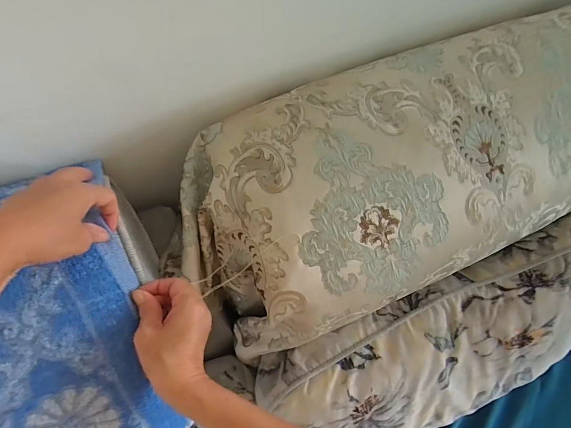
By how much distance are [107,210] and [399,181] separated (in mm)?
320

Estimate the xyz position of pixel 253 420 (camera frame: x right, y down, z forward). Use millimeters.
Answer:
(-28, 188, 308)

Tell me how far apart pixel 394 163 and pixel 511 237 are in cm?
26.1

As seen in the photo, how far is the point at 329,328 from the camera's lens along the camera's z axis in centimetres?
47.3

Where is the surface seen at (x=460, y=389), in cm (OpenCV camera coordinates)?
(33.2, 33.2, 61.4)

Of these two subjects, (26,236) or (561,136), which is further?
(561,136)

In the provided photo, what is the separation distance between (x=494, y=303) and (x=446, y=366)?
0.449 feet

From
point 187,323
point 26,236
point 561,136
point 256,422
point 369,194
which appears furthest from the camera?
point 561,136

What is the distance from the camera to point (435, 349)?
546 millimetres

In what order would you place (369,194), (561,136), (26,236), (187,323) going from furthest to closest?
(561,136)
(369,194)
(187,323)
(26,236)

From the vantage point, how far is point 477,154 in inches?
17.36

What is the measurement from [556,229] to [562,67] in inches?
11.00

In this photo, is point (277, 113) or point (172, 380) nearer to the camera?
point (172, 380)

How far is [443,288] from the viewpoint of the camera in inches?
22.58

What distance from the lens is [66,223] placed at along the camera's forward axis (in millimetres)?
298

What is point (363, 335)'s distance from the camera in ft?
1.74

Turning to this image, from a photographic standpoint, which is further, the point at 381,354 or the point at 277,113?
the point at 381,354

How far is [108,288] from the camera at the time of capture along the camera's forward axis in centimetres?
35.7

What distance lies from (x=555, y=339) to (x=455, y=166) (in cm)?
45.7

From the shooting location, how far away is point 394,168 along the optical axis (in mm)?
417

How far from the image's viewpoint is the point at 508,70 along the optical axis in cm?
46.8

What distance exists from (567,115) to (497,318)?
327 millimetres

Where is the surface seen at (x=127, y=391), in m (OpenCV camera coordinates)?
(-0.159, 0.181, 0.358)
